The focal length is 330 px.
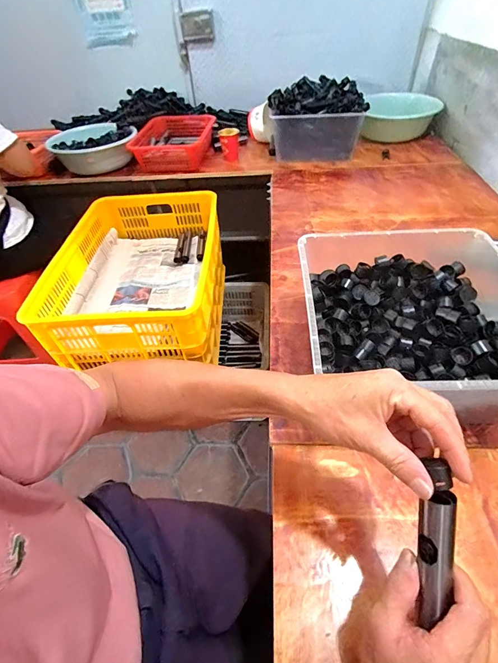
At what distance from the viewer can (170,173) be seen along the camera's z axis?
1.111m

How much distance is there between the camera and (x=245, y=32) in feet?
4.243

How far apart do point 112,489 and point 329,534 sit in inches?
12.16

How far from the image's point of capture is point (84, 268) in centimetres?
99.3

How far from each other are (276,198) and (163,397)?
76.4 centimetres

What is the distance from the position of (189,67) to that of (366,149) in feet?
2.663

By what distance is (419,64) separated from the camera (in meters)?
1.279

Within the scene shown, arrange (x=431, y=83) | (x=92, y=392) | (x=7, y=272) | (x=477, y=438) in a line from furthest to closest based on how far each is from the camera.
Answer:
(x=431, y=83), (x=7, y=272), (x=477, y=438), (x=92, y=392)

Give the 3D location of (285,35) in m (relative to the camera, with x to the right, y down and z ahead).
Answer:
(0.151, -1.216, 1.342)

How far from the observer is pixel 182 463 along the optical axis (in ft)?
3.625

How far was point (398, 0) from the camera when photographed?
1.276 metres

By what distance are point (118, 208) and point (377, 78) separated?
123.8 centimetres

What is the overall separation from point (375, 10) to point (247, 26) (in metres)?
0.525

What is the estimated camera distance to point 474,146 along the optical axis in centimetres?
97.0

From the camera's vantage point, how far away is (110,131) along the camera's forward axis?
3.817 feet

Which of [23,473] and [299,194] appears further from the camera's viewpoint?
[299,194]

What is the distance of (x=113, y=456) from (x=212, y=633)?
778 millimetres

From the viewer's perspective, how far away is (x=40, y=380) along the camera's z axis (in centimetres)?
29.1

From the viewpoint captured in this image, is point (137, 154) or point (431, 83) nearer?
point (137, 154)

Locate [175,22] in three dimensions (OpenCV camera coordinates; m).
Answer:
(-0.282, -1.178, 1.244)

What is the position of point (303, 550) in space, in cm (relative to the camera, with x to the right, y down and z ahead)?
(6.2, 25.3, 37.8)

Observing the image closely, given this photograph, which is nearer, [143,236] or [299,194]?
[299,194]

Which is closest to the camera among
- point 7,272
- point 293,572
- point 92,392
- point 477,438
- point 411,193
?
point 92,392
